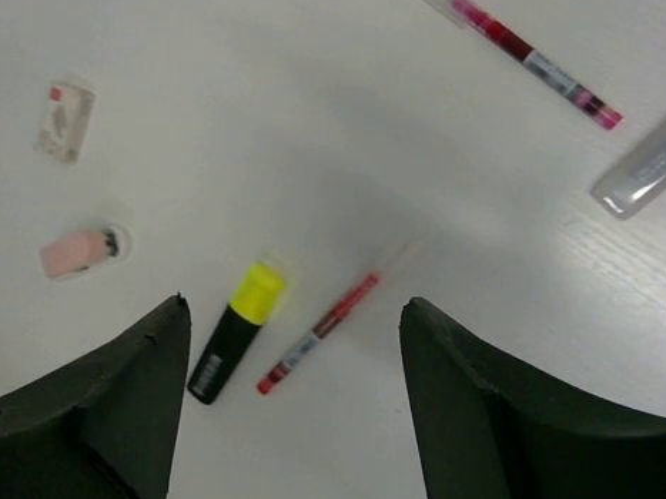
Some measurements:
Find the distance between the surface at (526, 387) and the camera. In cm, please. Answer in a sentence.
The camera is separated from the surface at (526, 387) by 8.8 cm.
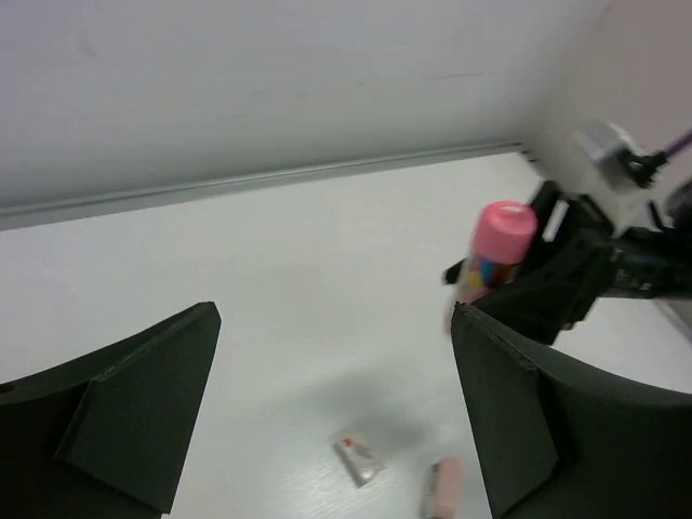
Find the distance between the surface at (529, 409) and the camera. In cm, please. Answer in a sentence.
The camera is separated from the surface at (529, 409) by 8.6 cm.
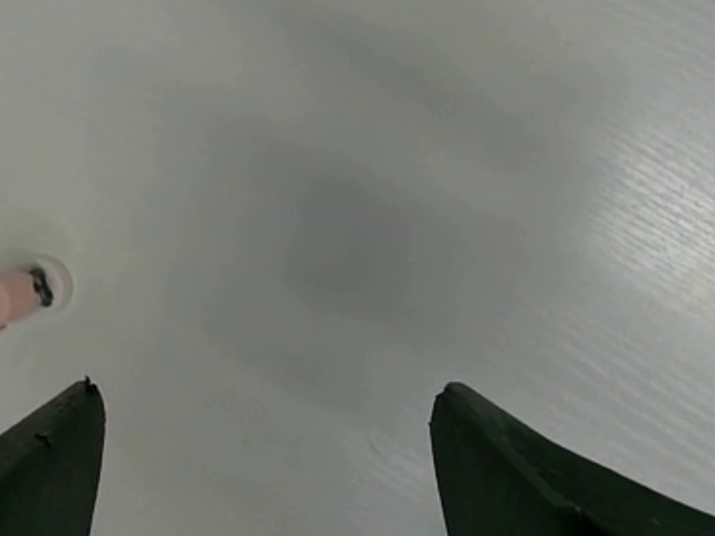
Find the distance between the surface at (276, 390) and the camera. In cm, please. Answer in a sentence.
The camera is separated from the surface at (276, 390) by 32.4 cm.
